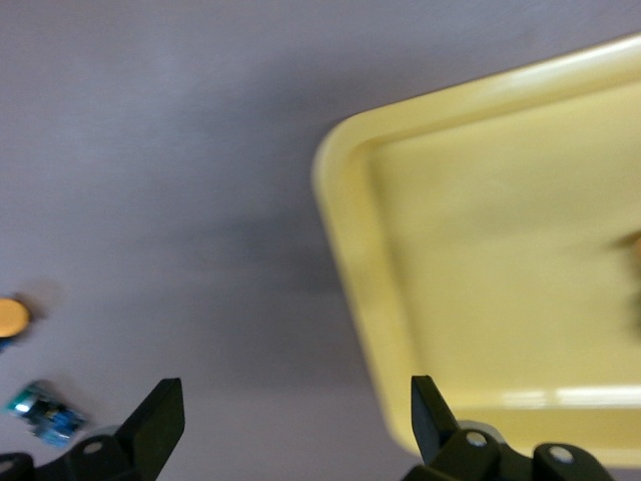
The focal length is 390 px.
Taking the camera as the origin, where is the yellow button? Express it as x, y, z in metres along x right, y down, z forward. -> (-0.304, 0.072, 0.378)
